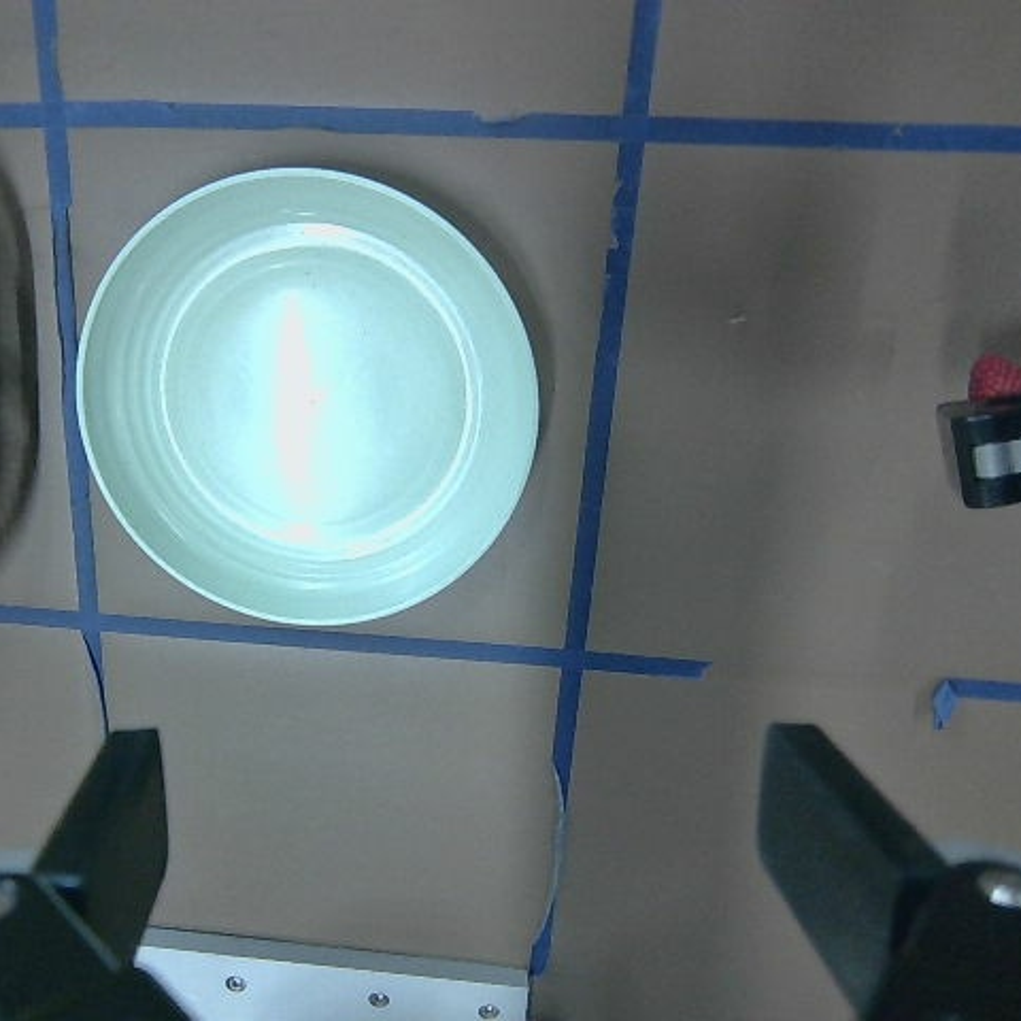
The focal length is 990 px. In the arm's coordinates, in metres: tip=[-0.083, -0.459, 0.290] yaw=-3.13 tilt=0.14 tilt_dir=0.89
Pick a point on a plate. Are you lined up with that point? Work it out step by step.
Plate: pixel (309, 381)
Going straight down, the gripper lands at: (489, 394)
Error right in the image ≈ -0.079 m
Error up in the image ≈ 0.004 m
Image right, in the arm's axes = (cos(yaw), sin(yaw)) = (cos(-3.13), sin(-3.13)) = (-1.000, -0.012)
Image up, in the arm's axes = (-sin(yaw), cos(yaw)) = (0.012, -1.000)
Move = error right * image right + error up * image up = -0.079 * (-1.000, -0.012) + 0.004 * (0.012, -1.000) = (0.079, -0.003) m
New position = tip + move = (-0.083, -0.459) + (0.079, -0.003) = (-0.004, -0.462) m
Length of the move = sqrt(0.079^2 + (-0.003)^2) = 0.079 m
Lined up (within 0.02 m)? 0.079 >= 0.02, so no
